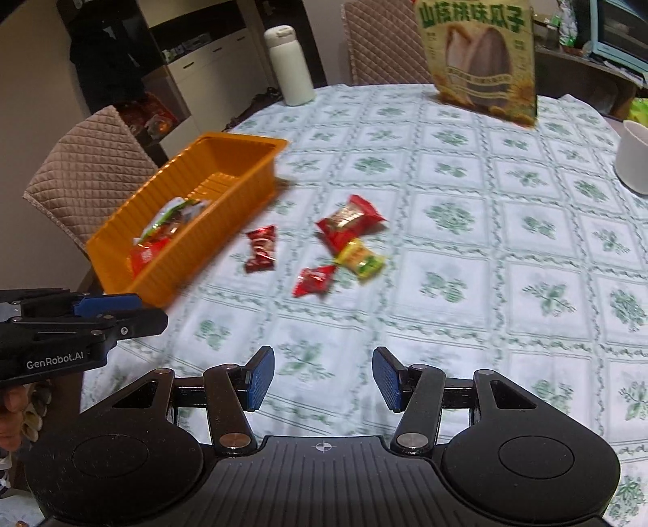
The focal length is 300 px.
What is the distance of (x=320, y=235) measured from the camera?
1.045 feet

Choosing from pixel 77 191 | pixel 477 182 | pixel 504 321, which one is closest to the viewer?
pixel 504 321

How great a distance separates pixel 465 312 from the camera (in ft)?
0.747

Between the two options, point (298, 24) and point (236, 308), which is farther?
point (298, 24)

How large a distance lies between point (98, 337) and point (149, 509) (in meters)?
0.128

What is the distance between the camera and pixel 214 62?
1.951m

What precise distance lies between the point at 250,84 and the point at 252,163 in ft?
9.053

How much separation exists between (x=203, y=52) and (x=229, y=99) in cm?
52.9

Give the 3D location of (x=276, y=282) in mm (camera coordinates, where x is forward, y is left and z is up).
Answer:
(295, 47, -1)

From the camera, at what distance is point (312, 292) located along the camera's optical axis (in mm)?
277

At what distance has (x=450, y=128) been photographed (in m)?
0.392

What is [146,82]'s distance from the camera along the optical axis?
5.396 feet

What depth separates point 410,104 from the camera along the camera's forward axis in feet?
1.518

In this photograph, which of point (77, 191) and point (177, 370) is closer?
point (177, 370)

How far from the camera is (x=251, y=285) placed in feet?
0.984

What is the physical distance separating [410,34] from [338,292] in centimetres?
110.6

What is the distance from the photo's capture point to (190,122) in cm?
195.2

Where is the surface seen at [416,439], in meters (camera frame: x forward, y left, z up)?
(0.058, -0.021, -0.035)

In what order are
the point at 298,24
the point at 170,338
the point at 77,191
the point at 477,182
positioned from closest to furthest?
the point at 170,338, the point at 477,182, the point at 77,191, the point at 298,24

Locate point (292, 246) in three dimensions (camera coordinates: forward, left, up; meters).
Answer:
(0.319, 0.033, 0.037)

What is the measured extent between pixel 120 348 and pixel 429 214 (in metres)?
0.384

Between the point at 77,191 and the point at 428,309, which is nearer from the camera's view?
the point at 428,309

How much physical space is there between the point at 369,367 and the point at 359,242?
0.405ft
